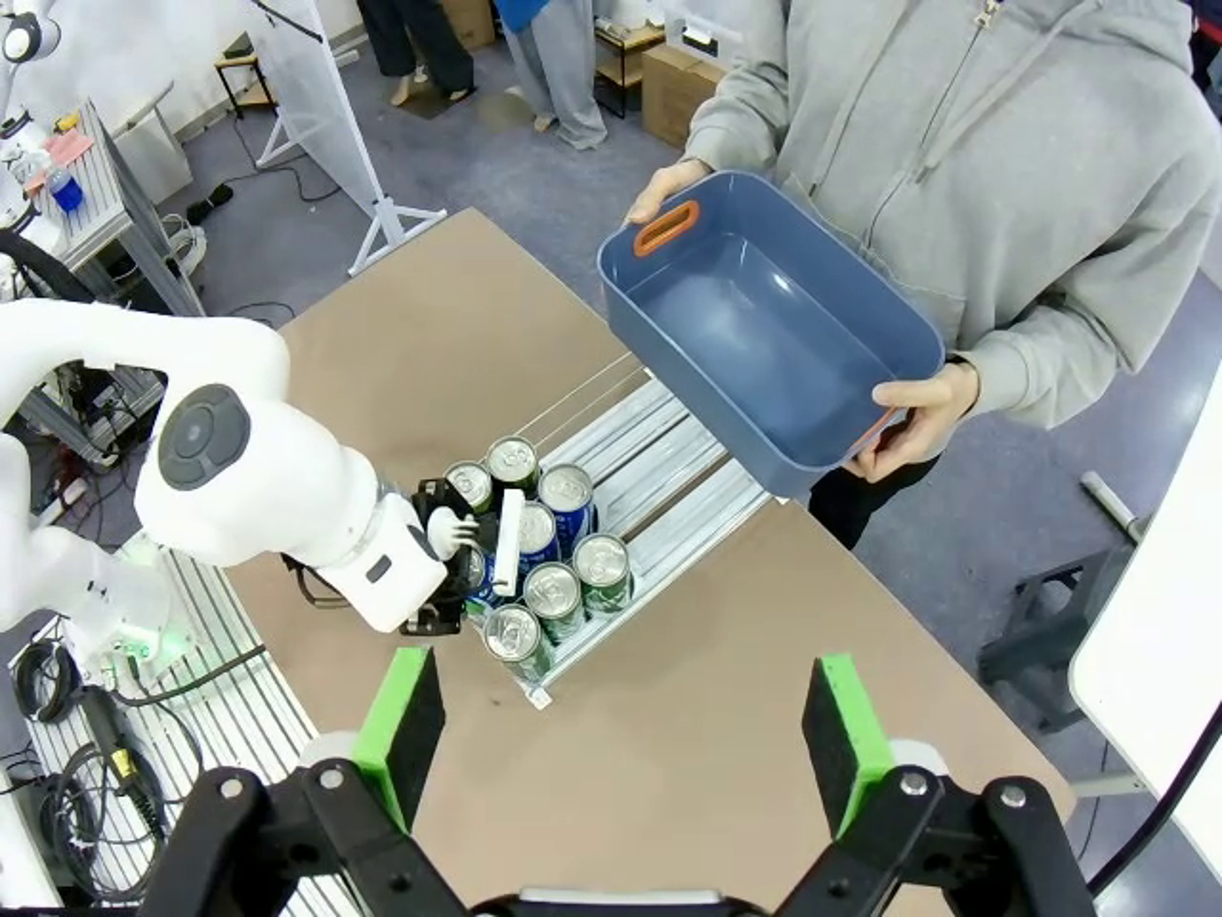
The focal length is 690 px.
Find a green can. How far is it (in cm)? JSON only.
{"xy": [600, 558], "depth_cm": 62.2}
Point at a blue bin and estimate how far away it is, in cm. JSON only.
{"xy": [774, 333], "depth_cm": 65.6}
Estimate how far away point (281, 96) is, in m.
2.045
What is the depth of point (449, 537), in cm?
48.7
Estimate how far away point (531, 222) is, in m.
2.169
